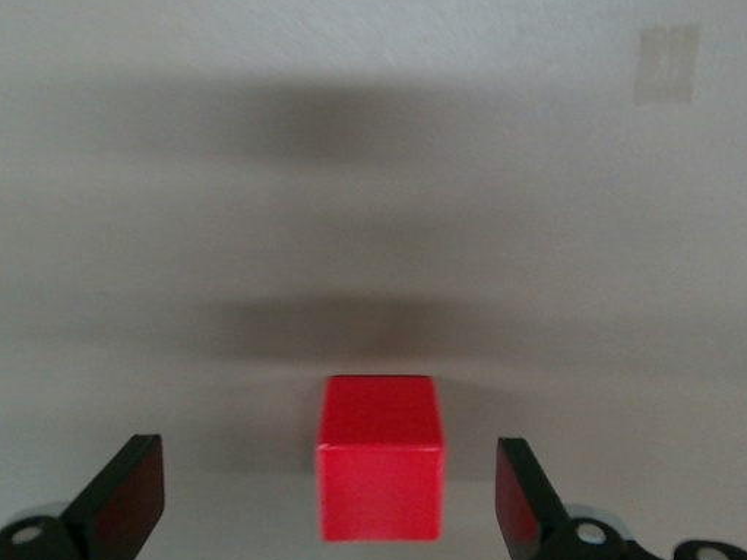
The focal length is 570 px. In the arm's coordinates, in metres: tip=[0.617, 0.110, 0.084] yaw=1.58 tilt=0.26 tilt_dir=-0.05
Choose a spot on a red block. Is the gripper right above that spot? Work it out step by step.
Red block: pixel (380, 440)
Going straight down, the gripper lands at: (346, 309)
Error right in the picture ≈ 0.015 m
Error up in the picture ≈ -0.032 m
Picture right, in the arm's axes = (cos(yaw), sin(yaw)) = (cos(1.58), sin(1.58)) = (-0.009, 1.000)
Picture up, in the arm's axes = (-sin(yaw), cos(yaw)) = (-1.000, -0.009)
Move = error right · picture right + error up · picture up = 0.015 · (-0.009, 1.000) + (-0.032) · (-1.000, -0.009) = (0.032, 0.015) m
New position = tip + move = (0.617, 0.110) + (0.032, 0.015) = (0.649, 0.125) m
Distance to move = √(0.032² + 0.015²) = 0.035 m
Lined up (within 0.02 m)? 0.035 ≥ 0.02, so no
